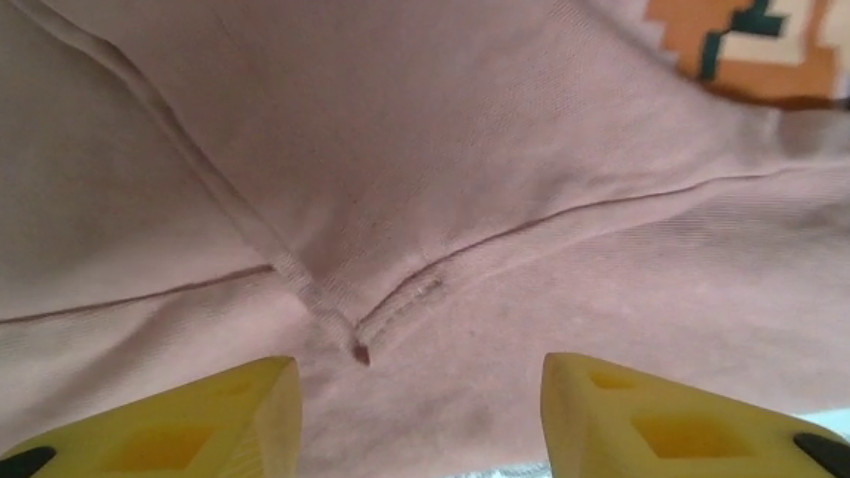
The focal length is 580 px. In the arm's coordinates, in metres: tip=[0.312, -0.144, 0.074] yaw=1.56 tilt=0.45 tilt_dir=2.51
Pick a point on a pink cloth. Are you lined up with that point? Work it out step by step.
Pink cloth: pixel (377, 81)
Going straight down, the gripper lands at: (361, 285)
Offset right in the picture ≈ 0.004 m
Offset up in the picture ≈ 0.052 m
Picture right, in the arm's axes = (cos(yaw), sin(yaw)) = (cos(1.56), sin(1.56)) = (0.011, 1.000)
Picture up, in the arm's axes = (-sin(yaw), cos(yaw)) = (-1.000, 0.011)
Move = offset right × picture right + offset up × picture up = 0.004 × (0.011, 1.000) + 0.052 × (-1.000, 0.011) = (-0.052, 0.005) m
Target = tip + move = (0.312, -0.144) + (-0.052, 0.005) = (0.260, -0.139) m
Length of the move = √((-0.052)² + 0.005²) = 0.052 m
Lined up (within 0.02 m)? 0.052 ≥ 0.02, so no
